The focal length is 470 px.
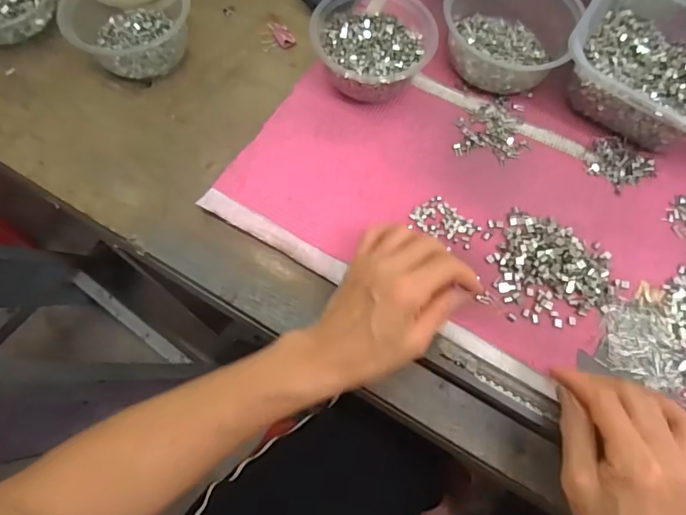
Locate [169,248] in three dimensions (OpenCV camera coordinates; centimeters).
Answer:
(-14.8, -1.0, 41.0)

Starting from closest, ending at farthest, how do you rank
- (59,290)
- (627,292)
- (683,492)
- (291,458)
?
(683,492) < (627,292) < (291,458) < (59,290)

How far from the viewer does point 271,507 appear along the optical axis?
0.53m

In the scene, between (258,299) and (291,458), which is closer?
(258,299)

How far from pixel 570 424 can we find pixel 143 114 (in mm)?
446

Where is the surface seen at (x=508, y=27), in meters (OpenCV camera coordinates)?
(0.177, -0.247, 0.474)

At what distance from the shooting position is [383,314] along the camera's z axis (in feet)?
1.04

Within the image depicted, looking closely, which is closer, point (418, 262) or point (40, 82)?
point (418, 262)

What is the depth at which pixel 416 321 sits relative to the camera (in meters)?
0.33

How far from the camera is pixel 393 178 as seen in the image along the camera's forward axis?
431mm

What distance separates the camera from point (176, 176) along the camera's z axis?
43.4 cm

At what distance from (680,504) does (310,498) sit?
1.166 feet

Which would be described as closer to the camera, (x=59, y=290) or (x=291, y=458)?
(x=291, y=458)

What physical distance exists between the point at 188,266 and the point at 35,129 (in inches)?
8.16

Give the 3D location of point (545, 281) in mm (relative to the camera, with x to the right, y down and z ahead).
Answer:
(172, 19, 398)

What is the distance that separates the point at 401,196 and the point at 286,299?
0.14 metres

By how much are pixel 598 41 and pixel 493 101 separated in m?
0.12

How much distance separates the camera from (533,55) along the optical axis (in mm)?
454

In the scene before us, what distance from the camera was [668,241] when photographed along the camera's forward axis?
0.42 m

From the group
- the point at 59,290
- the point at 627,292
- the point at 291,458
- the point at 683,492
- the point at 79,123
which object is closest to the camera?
the point at 683,492

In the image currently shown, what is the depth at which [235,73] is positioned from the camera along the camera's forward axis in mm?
477

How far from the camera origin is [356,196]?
0.42m

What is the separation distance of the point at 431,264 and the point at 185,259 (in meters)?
0.21
